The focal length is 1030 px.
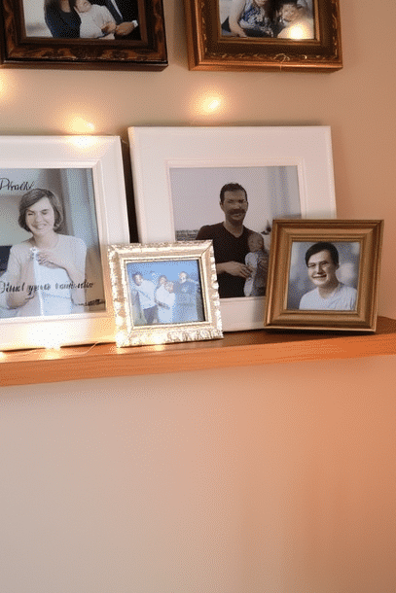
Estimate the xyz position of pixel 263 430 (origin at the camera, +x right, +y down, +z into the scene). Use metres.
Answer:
(0.13, 0.26, 1.96)

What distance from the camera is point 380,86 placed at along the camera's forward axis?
1999mm

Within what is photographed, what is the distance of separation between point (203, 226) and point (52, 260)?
285 millimetres

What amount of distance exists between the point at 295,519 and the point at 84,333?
590 millimetres

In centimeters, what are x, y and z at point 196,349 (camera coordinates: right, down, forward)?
(0, 9, 169)

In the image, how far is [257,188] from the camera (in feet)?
6.22

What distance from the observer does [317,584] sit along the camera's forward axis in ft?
6.62

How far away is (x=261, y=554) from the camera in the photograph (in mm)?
1968

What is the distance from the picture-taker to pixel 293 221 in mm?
1876

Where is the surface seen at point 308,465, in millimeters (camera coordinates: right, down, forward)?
(219, 332, 1993)

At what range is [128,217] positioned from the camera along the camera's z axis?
1832mm

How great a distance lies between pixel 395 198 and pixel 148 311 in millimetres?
580

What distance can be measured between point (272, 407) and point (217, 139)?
51cm

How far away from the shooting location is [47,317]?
5.68ft

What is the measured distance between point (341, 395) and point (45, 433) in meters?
0.59

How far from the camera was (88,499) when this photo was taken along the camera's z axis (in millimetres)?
1846

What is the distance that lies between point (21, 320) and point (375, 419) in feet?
2.47

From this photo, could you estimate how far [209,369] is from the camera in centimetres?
188
